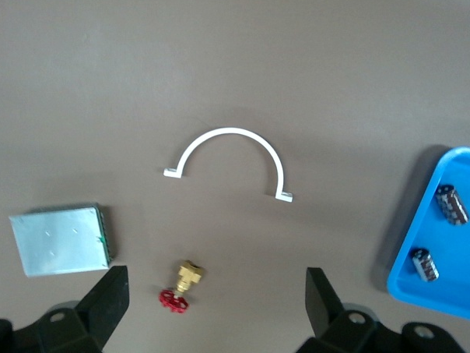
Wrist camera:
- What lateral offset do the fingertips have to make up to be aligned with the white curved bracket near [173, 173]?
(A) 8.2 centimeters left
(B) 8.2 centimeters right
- (A) 8.2 centimeters left
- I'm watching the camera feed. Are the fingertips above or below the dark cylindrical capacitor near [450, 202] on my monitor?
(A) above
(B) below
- (B) below
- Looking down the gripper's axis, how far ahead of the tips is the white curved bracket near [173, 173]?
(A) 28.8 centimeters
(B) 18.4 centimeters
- (A) 28.8 centimeters
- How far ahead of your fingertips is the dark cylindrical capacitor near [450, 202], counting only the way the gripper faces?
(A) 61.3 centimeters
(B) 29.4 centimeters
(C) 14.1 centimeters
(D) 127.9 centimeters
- (B) 29.4 centimeters
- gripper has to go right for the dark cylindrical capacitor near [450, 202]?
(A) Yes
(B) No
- (A) Yes
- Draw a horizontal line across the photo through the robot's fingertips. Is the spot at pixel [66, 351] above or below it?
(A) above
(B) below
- (B) below
